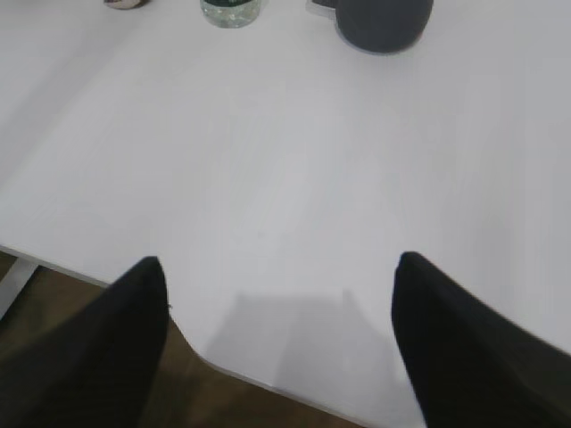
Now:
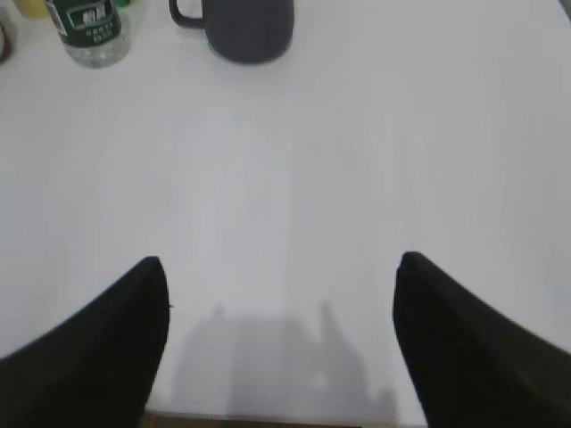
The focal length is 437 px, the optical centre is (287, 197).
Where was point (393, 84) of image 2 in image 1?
[522, 103]
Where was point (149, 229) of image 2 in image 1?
[240, 194]
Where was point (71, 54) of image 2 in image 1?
[204, 10]
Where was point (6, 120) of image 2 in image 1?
[135, 62]
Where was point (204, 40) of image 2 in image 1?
[333, 20]
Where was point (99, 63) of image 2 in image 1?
[227, 24]
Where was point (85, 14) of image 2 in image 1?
out of view
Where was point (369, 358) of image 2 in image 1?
hidden
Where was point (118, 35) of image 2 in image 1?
[252, 0]
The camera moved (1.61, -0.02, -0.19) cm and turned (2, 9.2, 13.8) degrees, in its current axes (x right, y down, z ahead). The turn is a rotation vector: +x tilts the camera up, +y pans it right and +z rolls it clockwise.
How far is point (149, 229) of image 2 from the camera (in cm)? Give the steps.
Match in image 1: (240, 194)
Lens distortion: small
With the camera's turn undone = (240, 194) rotated by (-2, -9.2, -13.8) degrees = (170, 230)
Parallax in x = 170 - 149 = 21 px
Pixels from centre = 170 - 287 = -117 px
Depth = (focal length * move right - pixels from centre * move ahead) / parallax = (437 * 1.61 - (-117) * (-0.19)) / 21 = (703.57 - 22.23) / 21 = 681.34 / 21 = 32.4 cm
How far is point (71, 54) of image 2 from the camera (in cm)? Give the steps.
Match in image 1: (204, 10)
Lens distortion: small
With the camera's turn undone = (204, 10) rotated by (-2, -9.2, -13.8) degrees = (88, 53)
Parallax in x = 88 - 71 = 17 px
Pixels from centre = 88 - 287 = -199 px
Depth = (focal length * move right - pixels from centre * move ahead) / parallax = (437 * 1.61 - (-199) * (-0.19)) / 17 = (703.57 - 37.81) / 17 = 665.76 / 17 = 39.2 cm
